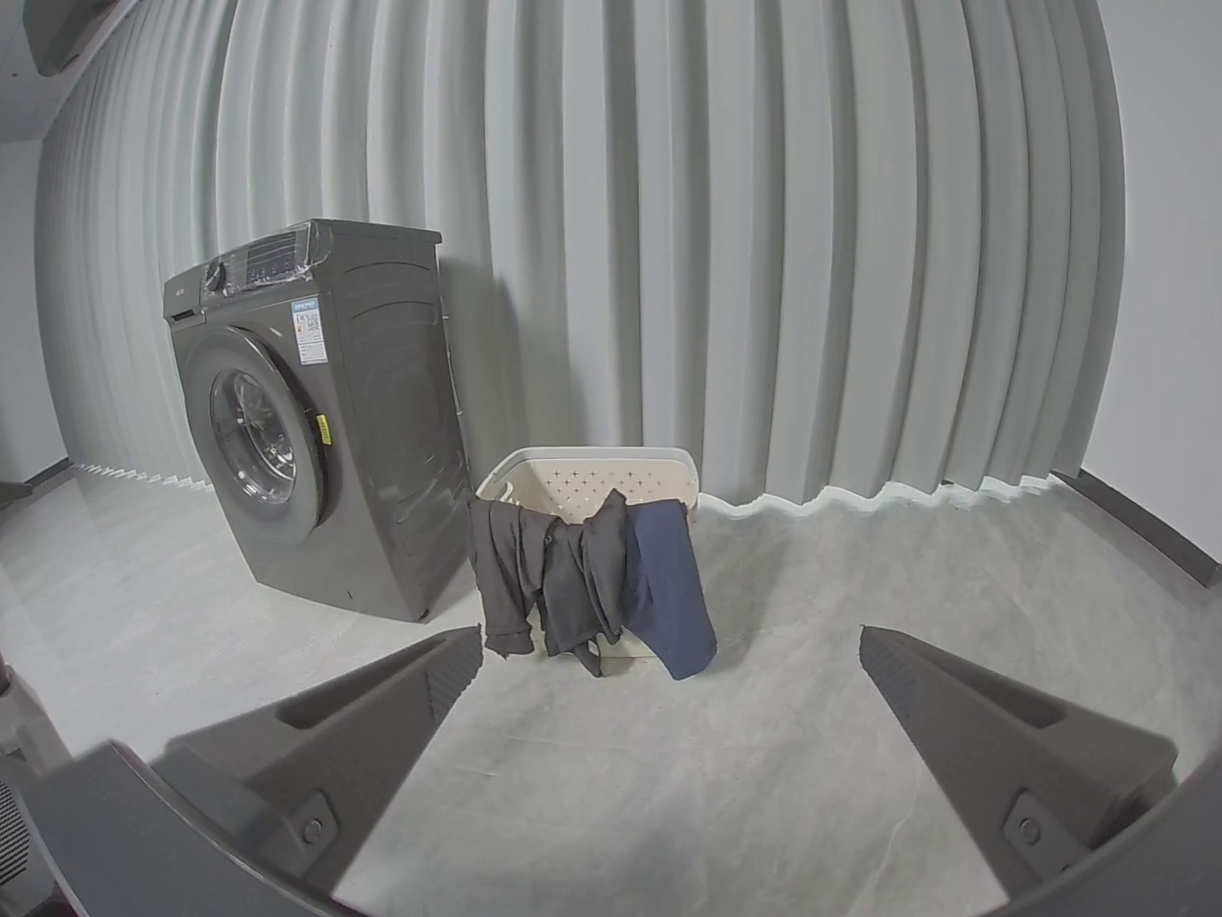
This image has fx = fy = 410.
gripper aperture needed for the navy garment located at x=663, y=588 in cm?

12.0

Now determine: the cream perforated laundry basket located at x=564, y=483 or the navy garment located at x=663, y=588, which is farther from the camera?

cream perforated laundry basket

